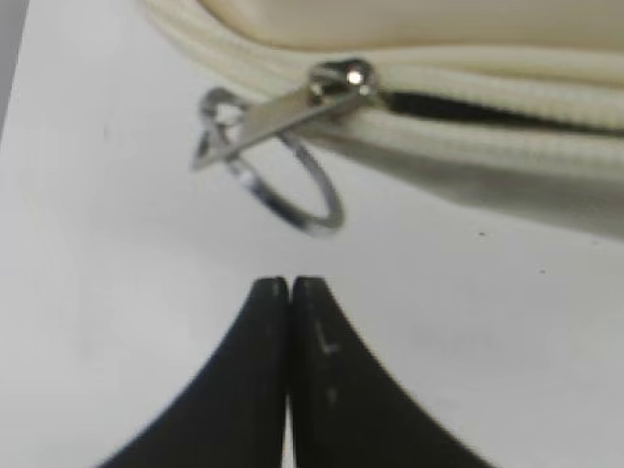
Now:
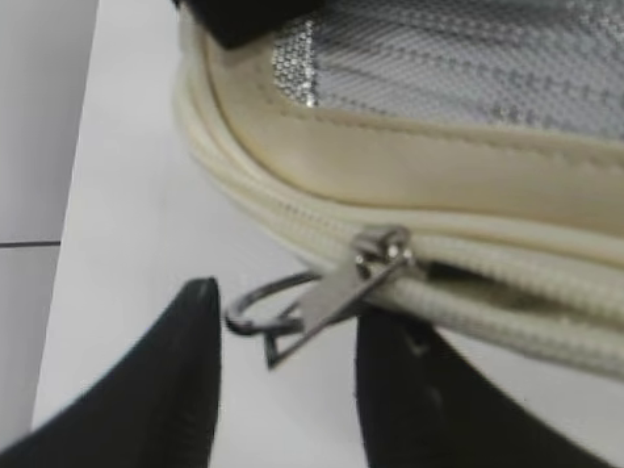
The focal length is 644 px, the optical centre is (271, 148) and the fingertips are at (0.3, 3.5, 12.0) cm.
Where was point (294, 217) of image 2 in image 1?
[246, 58]
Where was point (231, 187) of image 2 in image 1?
[176, 26]
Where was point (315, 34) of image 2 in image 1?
out of view
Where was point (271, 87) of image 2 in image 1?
out of view
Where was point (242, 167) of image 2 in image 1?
[189, 8]
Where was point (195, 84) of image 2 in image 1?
out of view
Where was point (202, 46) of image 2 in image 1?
out of view
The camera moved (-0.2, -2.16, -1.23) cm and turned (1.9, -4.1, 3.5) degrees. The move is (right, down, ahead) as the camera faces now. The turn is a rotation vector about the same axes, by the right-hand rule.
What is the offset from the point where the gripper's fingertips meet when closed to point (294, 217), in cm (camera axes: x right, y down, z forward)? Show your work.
Match in image 1: (246, 58)
Lens distortion: small
Without the rotation = (246, 58) rotated by (-1.9, 4.1, -3.5) degrees = (287, 80)
Parallax in y = 80 - 217 = -137 px
Pixels from centre = 80 - 148 = -68 px
Depth = (focal length · move down - pixels from centre · move ahead) / parallax = (644 · (-2.16) - (-68) · (-1.23)) / (-137) = (-1391.04 - 83.64) / (-137) = -1474.68 / (-137) = 10.8 cm
Right of the camera = (x - centre x) · depth / focal length = (294 - 271) · 10.8 / 644 = 0.4 cm
Down from the camera = (y - centre y) · depth / focal length = (217 - 148) · 10.8 / 644 = 1.2 cm
Offset = (right, down, depth) - fingertips = (0.4, 1.2, 10.8) - (0.3, 3.5, 12.0) = (0.1, -2.3, -1.2) cm
Between the fingers? no
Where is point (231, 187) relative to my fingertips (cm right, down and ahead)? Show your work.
Match in image 1: (176, 26)
Lens distortion: small
Without the rotation = (176, 26) rotated by (-1.9, 4.1, -3.5) degrees = (217, 53)
Parallax in y = 53 - 187 = -134 px
Pixels from centre = 53 - 148 = -95 px
Depth = (focal length · move down - pixels from centre · move ahead) / parallax = (644 · (-2.16) - (-95) · (-1.23)) / (-134) = (-1391.04 - 116.85) / (-134) = -1507.89 / (-134) = 11.3 cm
Right of the camera = (x - centre x) · depth / focal length = (231 - 271) · 11.3 / 644 = -0.7 cm
Down from the camera = (y - centre y) · depth / focal length = (187 - 148) · 11.3 / 644 = 0.7 cm
Offset = (right, down, depth) - fingertips = (-0.7, 0.7, 11.3) - (0.3, 3.5, 12.0) = (-1.0, -2.8, -0.7) cm
Between the fingers? no
